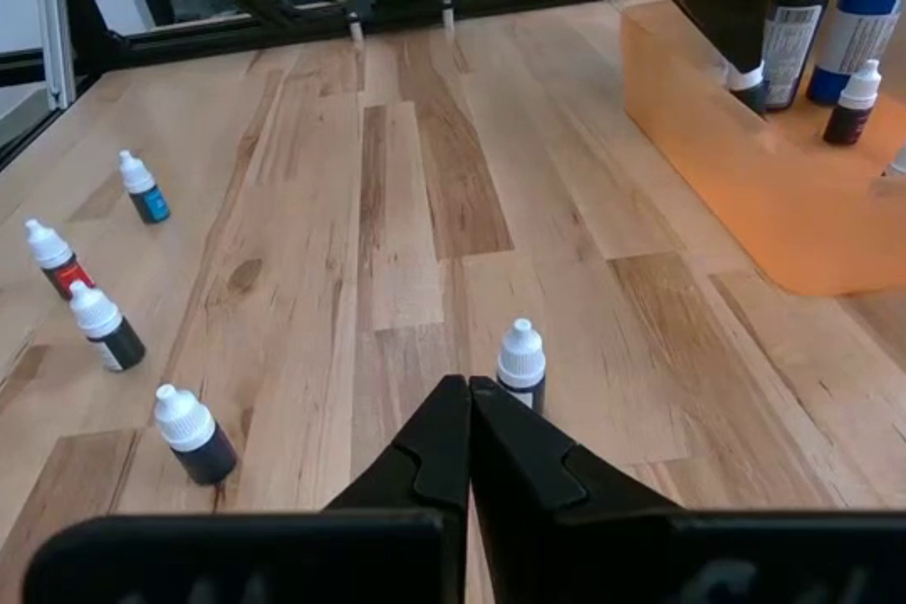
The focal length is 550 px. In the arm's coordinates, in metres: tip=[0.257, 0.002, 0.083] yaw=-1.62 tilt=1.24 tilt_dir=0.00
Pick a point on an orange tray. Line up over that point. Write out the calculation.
Orange tray: pixel (838, 227)
Where the gripper would land: (491, 600)
Gap right in the image ≈ 0.159 m
Gap up in the image ≈ 0.123 m
Image right, in the arm's axes = (cos(yaw), sin(yaw)) = (cos(-1.62), sin(-1.62)) = (-0.049, -0.999)
Image up, in the arm's axes = (-sin(yaw), cos(yaw)) = (0.999, -0.049)
Move = gap right * image right + gap up * image up = 0.159 * (-0.049, -0.999) + 0.123 * (0.999, -0.049) = (0.115, -0.165) m
Target = tip + move = (0.257, 0.002) + (0.115, -0.165) = (0.372, -0.163) m
Distance to move = sqrt(0.115^2 + (-0.165)^2) = 0.201 m
Lined up before moving (within 0.02 m)? 0.201 >= 0.02, so no
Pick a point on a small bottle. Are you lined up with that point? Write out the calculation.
Small bottle: pixel (197, 438)
Where the gripper would land: (491, 600)
Gap right in the image ≈ -0.098 m
Gap up in the image ≈ 0.047 m
Image right, in the arm's axes = (cos(yaw), sin(yaw)) = (cos(-1.62), sin(-1.62)) = (-0.049, -0.999)
Image up, in the arm's axes = (-sin(yaw), cos(yaw)) = (0.999, -0.049)
Move = gap right * image right + gap up * image up = -0.098 * (-0.049, -0.999) + 0.047 * (0.999, -0.049) = (0.052, 0.096) m
Target = tip + move = (0.257, 0.002) + (0.052, 0.096) = (0.309, 0.098) m
Distance to move = sqrt(0.052^2 + 0.096^2) = 0.109 m
Lined up (within 0.02 m)? 0.109 >= 0.02, so no
